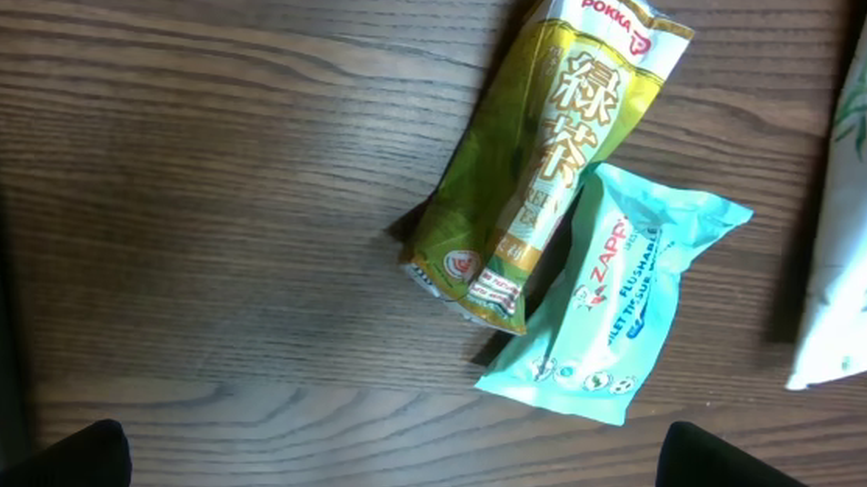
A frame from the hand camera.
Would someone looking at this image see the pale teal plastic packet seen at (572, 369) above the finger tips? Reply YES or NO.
YES.
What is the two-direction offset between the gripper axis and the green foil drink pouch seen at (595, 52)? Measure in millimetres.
In the gripper frame, pointing the fingers straight at the green foil drink pouch seen at (595, 52) calls for a shift of 73 millimetres right and 64 millimetres up.
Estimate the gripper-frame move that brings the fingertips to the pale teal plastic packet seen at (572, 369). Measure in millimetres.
Shift 87 millimetres right, 71 millimetres down and 118 millimetres forward.
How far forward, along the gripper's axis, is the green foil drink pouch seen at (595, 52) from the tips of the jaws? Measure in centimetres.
About 11.7 centimetres along the axis.
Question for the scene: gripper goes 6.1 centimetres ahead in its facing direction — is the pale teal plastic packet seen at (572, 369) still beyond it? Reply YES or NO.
YES.
